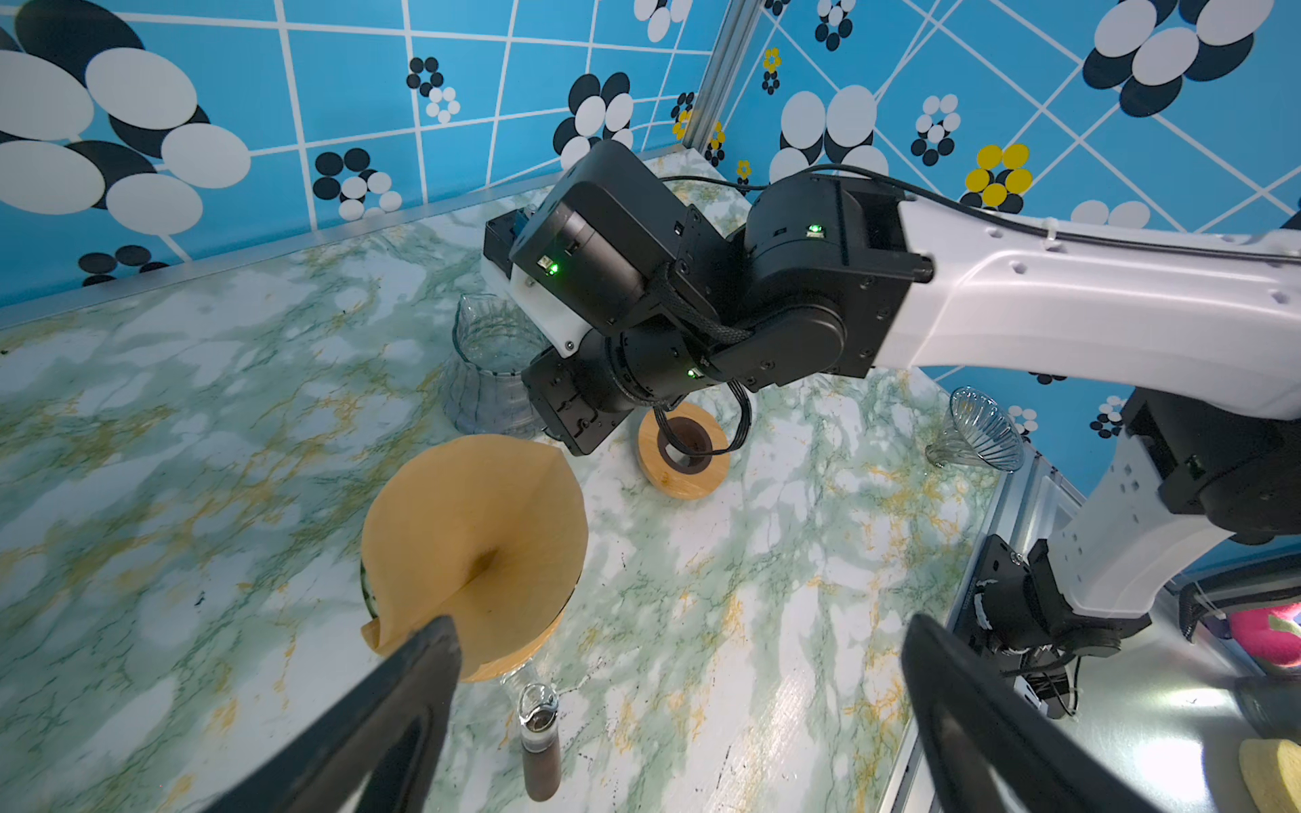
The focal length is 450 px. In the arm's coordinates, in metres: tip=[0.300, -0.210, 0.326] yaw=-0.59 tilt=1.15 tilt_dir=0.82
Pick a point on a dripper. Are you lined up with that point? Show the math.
Dripper: pixel (512, 663)
Going straight down, the gripper lands at: (546, 711)
Error right in the image ~ -0.025 m
Error up in the image ~ 0.011 m
Image right, in the arm's axes = (cos(yaw), sin(yaw)) = (cos(-0.59), sin(-0.59)) = (0.831, -0.556)
Image up, in the arm's axes = (-sin(yaw), cos(yaw)) = (0.556, 0.831)
Move = error right * image right + error up * image up = -0.025 * (0.831, -0.556) + 0.011 * (0.556, 0.831) = (-0.015, 0.023) m
New position = tip + move = (0.300, -0.210) + (-0.015, 0.023) = (0.285, -0.187) m
Length of the move = sqrt((-0.015)**2 + 0.023**2) = 0.027 m
Lined up (within 0.02 m)? 0.027 >= 0.02, so no
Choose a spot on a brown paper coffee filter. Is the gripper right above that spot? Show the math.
Brown paper coffee filter: pixel (479, 542)
Going straight down, the gripper lands at: (546, 711)
Error right in the image ~ -0.051 m
Error up in the image ~ 0.071 m
Image right, in the arm's axes = (cos(yaw), sin(yaw)) = (cos(-0.59), sin(-0.59)) = (0.831, -0.556)
Image up, in the arm's axes = (-sin(yaw), cos(yaw)) = (0.556, 0.831)
Move = error right * image right + error up * image up = -0.051 * (0.831, -0.556) + 0.071 * (0.556, 0.831) = (-0.003, 0.087) m
New position = tip + move = (0.300, -0.210) + (-0.003, 0.087) = (0.297, -0.123) m
Length of the move = sqrt((-0.003)**2 + 0.087**2) = 0.087 m
Lined up (within 0.02 m)? 0.087 >= 0.02, so no
